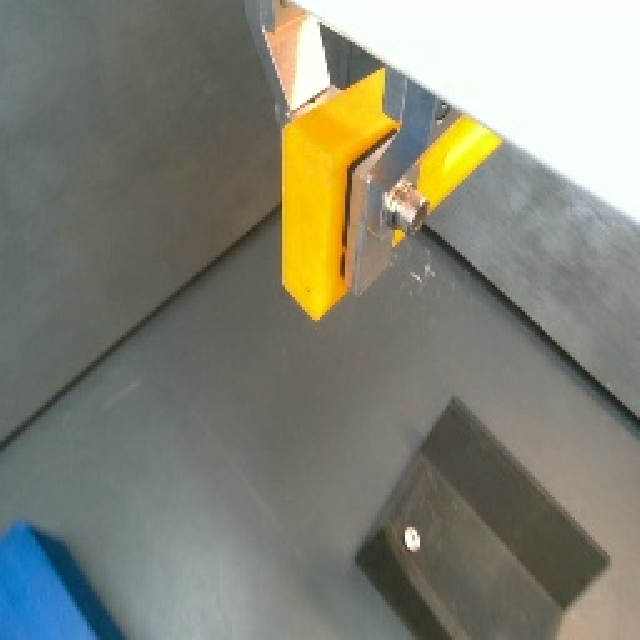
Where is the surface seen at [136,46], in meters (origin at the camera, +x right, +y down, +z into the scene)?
(-0.130, -0.153, 0.286)

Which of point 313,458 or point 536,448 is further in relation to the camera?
point 536,448

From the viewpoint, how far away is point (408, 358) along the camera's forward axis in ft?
1.088

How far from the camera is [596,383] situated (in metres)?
0.341

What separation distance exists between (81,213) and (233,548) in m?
0.205

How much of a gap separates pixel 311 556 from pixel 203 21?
31.7cm

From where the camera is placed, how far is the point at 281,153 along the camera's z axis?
37.2 cm

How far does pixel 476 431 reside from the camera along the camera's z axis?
0.273 m

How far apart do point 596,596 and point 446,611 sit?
5.77 inches

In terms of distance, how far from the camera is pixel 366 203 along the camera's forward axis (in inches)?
4.66

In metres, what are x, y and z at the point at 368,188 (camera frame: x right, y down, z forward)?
(0.017, -0.030, 0.116)

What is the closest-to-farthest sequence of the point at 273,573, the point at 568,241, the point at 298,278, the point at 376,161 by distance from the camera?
the point at 376,161, the point at 298,278, the point at 273,573, the point at 568,241

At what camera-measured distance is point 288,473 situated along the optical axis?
28.1 cm

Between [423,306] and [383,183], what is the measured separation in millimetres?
253

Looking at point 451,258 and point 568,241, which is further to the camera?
point 451,258

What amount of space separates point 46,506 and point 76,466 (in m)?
0.024

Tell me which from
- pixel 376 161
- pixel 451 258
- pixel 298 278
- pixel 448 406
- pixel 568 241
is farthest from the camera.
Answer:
pixel 451 258

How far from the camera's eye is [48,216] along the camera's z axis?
0.867ft

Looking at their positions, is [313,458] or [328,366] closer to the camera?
[313,458]

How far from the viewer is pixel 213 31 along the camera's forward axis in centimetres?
32.0

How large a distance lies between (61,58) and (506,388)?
15.08 inches

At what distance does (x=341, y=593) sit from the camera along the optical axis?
0.831 ft

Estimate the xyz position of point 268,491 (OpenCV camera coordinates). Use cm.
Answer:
(-3.1, 8.9, 27.5)
